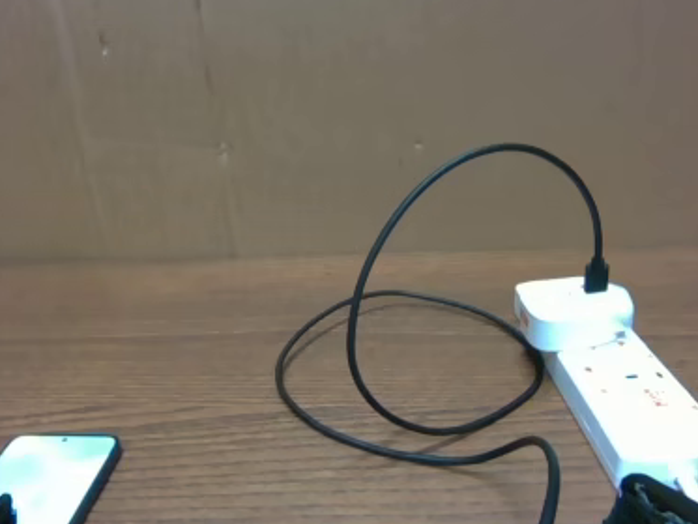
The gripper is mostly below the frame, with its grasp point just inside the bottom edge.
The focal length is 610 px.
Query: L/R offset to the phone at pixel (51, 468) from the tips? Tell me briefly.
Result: Probably 16.1 cm to the left.
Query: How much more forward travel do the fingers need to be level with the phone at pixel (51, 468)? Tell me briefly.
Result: 20.9 cm more.
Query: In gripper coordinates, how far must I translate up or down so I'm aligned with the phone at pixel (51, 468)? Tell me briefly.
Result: It's 18.1 cm down.
